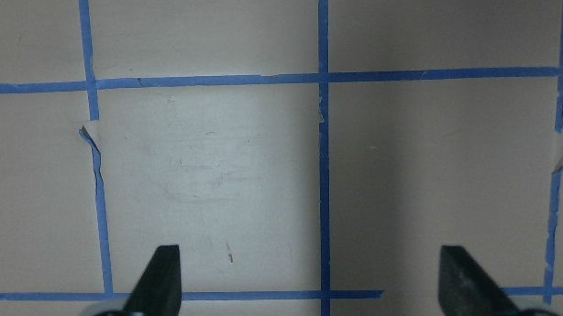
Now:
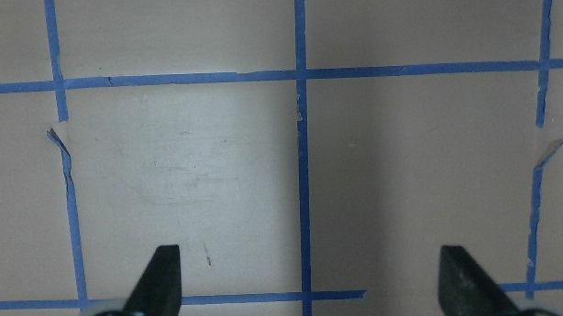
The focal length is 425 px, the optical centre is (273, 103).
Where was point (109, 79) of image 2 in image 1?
[139, 80]
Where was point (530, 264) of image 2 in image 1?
[548, 268]
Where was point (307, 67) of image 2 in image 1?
[329, 70]
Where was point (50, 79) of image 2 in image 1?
[83, 79]
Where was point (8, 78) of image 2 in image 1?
[43, 78]
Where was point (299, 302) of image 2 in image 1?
[318, 301]
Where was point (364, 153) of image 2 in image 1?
[384, 155]
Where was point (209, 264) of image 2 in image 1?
[231, 261]
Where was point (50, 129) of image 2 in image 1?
[82, 127]
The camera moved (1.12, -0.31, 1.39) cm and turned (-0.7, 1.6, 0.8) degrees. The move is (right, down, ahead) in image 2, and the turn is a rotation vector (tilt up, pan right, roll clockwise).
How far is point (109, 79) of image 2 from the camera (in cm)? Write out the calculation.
In image 1: (139, 80)
Lens distortion: small
Without the rotation = (139, 80) rotated by (0.7, -1.6, -0.8) degrees = (125, 77)
Shift in x = 125 - 109 = 16 px
Pixels from centre = 125 - 273 = -148 px
Depth = (focal length · move right - pixels from centre · move ahead) / shift = (425 · 1.12 - (-148) · 1.39) / 16 = (476 - (-205.72)) / 16 = 681.72 / 16 = 42.6 cm
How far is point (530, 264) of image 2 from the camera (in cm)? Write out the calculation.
In image 1: (548, 268)
Lens distortion: small
Without the rotation = (548, 268) rotated by (0.7, -1.6, -0.8) degrees = (532, 256)
Shift in y = 256 - 264 = -8 px, too small to triangulate
Estimated depth ≈ 45.4 cm
